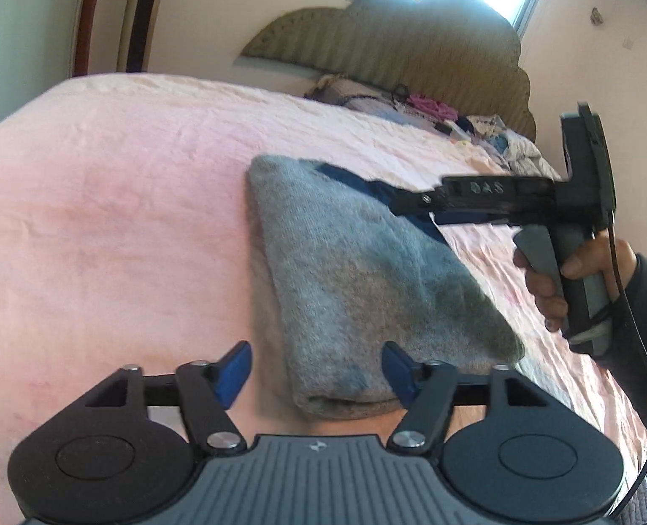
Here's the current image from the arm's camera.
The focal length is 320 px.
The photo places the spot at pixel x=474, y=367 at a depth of 0.189 metres.
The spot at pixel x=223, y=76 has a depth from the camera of 1.156 metres.
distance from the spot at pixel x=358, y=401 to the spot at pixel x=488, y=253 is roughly 0.315 metres
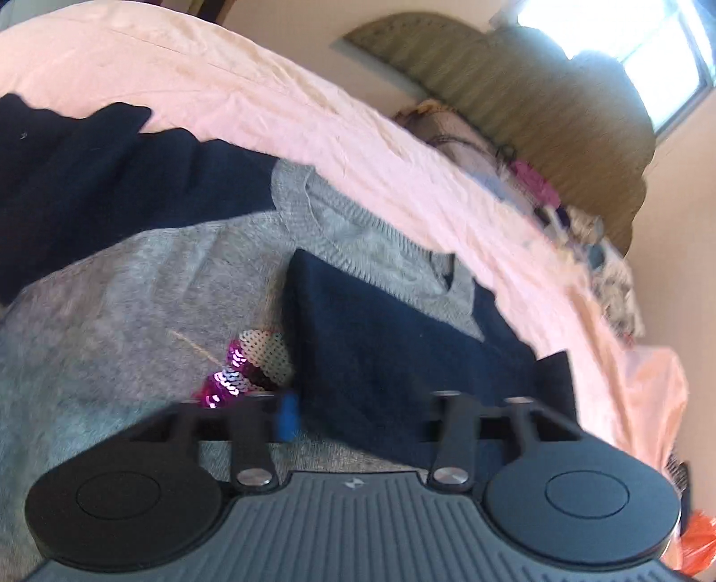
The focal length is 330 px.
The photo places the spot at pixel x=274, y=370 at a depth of 0.148 metres.
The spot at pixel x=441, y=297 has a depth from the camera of 0.261 metres.
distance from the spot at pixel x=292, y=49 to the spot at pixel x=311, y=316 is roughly 1.171 metres
